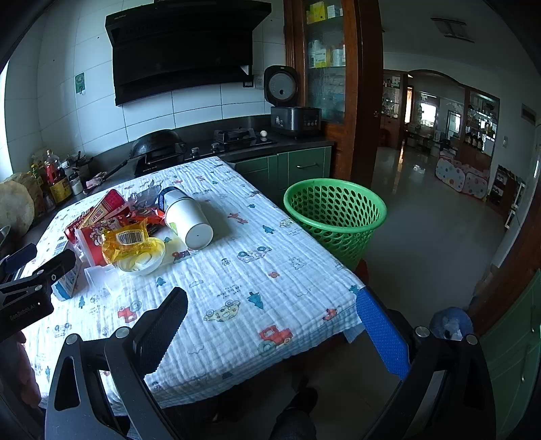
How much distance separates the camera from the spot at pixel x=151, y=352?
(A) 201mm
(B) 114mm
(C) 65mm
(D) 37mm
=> C
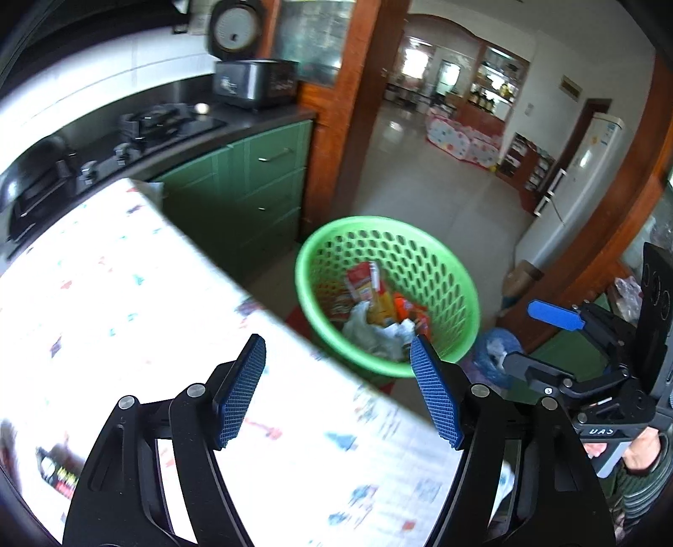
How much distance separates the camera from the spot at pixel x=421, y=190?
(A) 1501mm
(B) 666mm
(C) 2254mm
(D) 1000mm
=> C
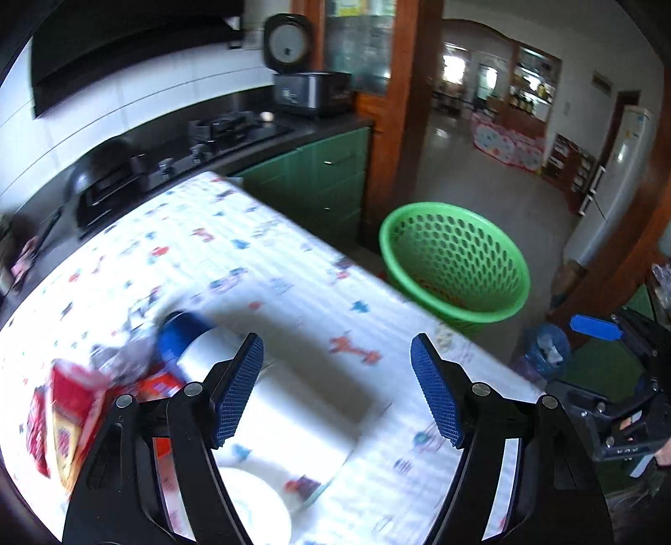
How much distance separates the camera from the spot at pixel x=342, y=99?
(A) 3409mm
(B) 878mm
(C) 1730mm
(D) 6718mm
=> B
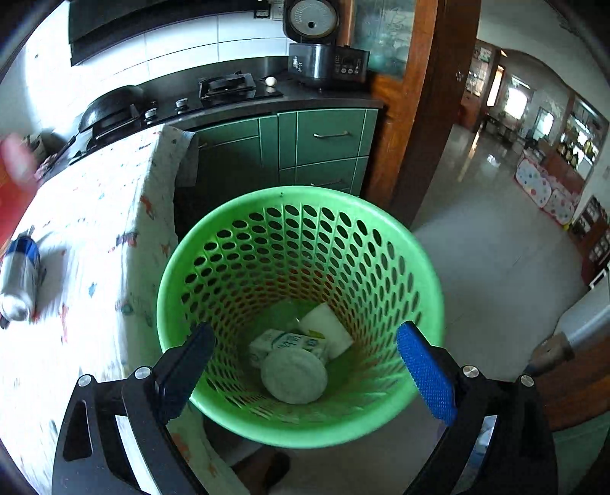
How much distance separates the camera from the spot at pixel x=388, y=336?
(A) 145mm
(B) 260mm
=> B
